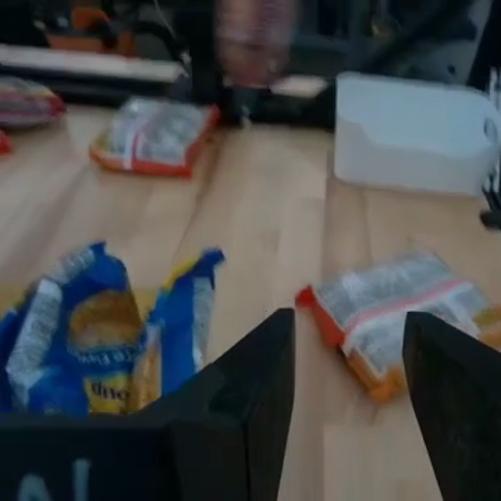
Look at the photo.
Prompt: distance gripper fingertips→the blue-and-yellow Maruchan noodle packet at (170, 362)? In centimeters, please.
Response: Something like 13.0 cm.

